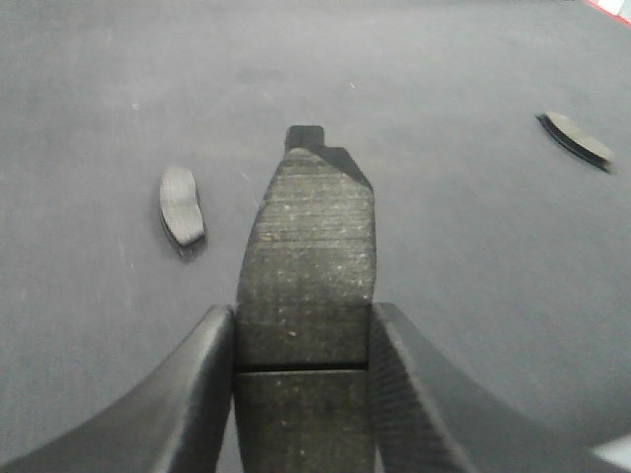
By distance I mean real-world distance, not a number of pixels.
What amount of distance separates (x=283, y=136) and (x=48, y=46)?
0.35 m

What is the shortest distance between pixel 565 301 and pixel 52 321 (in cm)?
41.3

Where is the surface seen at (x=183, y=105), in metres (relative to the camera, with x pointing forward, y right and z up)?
(0.575, -0.138, 0.130)

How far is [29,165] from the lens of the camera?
1.568 ft

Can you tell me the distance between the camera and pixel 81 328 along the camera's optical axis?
36.2 centimetres

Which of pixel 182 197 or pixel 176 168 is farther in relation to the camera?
pixel 176 168

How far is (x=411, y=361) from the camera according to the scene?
92mm

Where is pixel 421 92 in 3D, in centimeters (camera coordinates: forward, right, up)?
(64.9, 15.9, 16.6)

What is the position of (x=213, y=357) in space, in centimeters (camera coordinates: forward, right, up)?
(10.0, -1.8, -2.9)

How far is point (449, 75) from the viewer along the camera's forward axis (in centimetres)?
68.9

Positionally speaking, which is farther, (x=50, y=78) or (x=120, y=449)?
(x=50, y=78)

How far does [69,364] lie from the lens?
0.34 m

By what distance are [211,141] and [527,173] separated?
13.75 inches

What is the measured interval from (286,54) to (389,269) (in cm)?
39.3

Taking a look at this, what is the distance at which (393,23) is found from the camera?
80.4cm

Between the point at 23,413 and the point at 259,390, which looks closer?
the point at 259,390

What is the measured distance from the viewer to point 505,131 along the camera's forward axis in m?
0.60

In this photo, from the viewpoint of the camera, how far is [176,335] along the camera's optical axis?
36.5 centimetres

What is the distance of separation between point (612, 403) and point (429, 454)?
379mm

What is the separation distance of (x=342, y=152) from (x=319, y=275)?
0.04 m

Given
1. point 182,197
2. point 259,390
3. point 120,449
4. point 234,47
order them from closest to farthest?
point 120,449 → point 259,390 → point 182,197 → point 234,47

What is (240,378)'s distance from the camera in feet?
0.38

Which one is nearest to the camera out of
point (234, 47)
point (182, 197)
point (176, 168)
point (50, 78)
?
point (182, 197)
